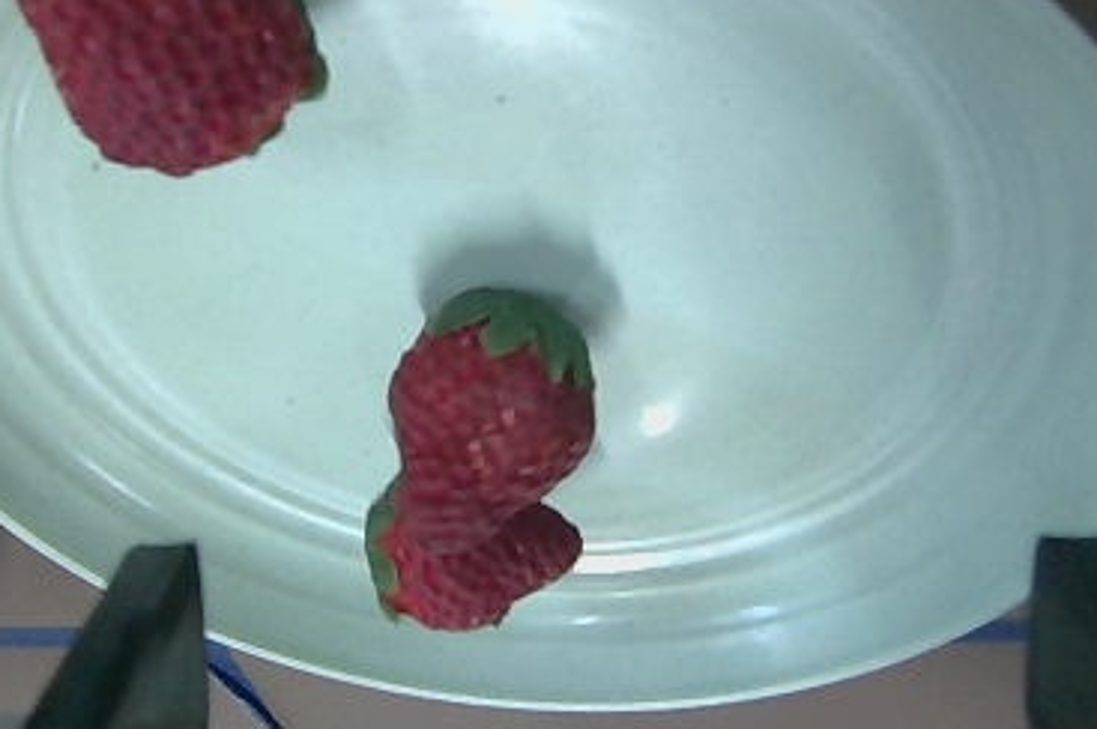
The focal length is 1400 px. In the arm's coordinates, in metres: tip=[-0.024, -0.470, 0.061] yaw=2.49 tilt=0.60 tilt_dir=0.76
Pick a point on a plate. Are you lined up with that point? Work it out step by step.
Plate: at (674, 79)
Spot straight below the gripper: (641, 194)
Error right in the image ≈ 0.003 m
Error up in the image ≈ 0.022 m
Image right, in the arm's axes = (cos(yaw), sin(yaw)) = (cos(2.49), sin(2.49)) = (-0.795, 0.606)
Image up, in the arm's axes = (-sin(yaw), cos(yaw)) = (-0.606, -0.795)
Move = error right × image right + error up × image up = 0.003 × (-0.795, 0.606) + 0.022 × (-0.606, -0.795) = (-0.016, -0.016) m
New position = tip + move = (-0.024, -0.470) + (-0.016, -0.016) = (-0.040, -0.486) m
Length of the move = √((-0.016)² + (-0.016)²) = 0.023 m
Lined up (within 0.02 m)? 0.023 ≥ 0.02, so no
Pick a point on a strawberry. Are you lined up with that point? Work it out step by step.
Strawberry: at (174, 34)
Spot straight below the gripper: (641, 194)
Error right in the image ≈ -0.053 m
Error up in the image ≈ 0.045 m
Image right, in the arm's axes = (cos(yaw), sin(yaw)) = (cos(2.49), sin(2.49)) = (-0.795, 0.606)
Image up, in the arm's axes = (-sin(yaw), cos(yaw)) = (-0.606, -0.795)
Move = error right × image right + error up × image up = -0.053 × (-0.795, 0.606) + 0.045 × (-0.606, -0.795) = (0.015, -0.068) m
New position = tip + move = (-0.024, -0.470) + (0.015, -0.068) = (-0.009, -0.538) m
Length of the move = √(0.015² + (-0.068)²) = 0.070 m
Lined up (within 0.02 m)? 0.070 ≥ 0.02, so no
